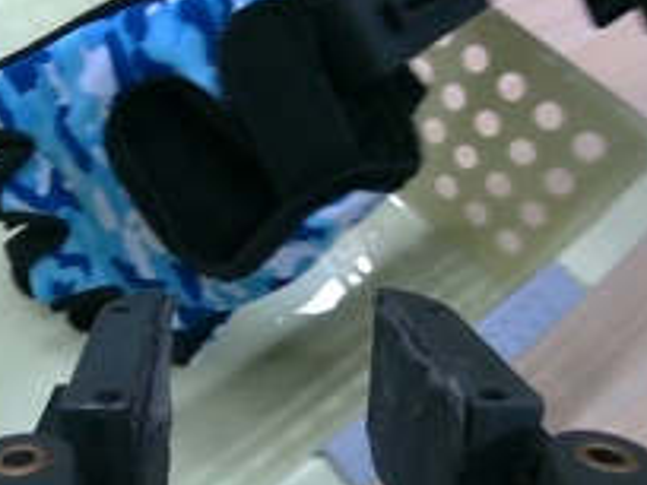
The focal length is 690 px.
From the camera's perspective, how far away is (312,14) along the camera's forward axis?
0.168m

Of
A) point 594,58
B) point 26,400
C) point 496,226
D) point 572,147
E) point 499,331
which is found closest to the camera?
point 499,331

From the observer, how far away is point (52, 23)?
29.8 cm

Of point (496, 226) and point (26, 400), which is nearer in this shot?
point (26, 400)

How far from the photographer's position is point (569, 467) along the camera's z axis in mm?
68

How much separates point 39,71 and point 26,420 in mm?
102

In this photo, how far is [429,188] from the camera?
271mm

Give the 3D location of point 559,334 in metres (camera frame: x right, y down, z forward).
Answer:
(0.086, 0.035, 0.268)

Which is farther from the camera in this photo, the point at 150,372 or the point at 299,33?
the point at 299,33

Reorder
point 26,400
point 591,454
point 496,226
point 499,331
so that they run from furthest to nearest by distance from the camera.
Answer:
1. point 496,226
2. point 26,400
3. point 499,331
4. point 591,454

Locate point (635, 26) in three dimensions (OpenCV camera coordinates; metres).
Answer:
(0.166, -0.116, 0.411)

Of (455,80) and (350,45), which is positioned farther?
(455,80)

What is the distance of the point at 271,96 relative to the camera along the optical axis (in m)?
0.162

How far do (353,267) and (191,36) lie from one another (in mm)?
120

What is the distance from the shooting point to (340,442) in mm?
129

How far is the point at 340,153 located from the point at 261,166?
0.061 ft

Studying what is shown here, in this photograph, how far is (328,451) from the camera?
12.7cm

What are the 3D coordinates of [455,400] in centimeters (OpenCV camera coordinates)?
(1.4, 1.7, 7.5)

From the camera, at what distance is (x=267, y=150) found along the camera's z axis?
16.2 cm

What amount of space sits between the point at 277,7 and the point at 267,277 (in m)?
0.064

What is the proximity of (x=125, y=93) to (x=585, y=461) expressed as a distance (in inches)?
5.19

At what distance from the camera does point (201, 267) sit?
0.165m
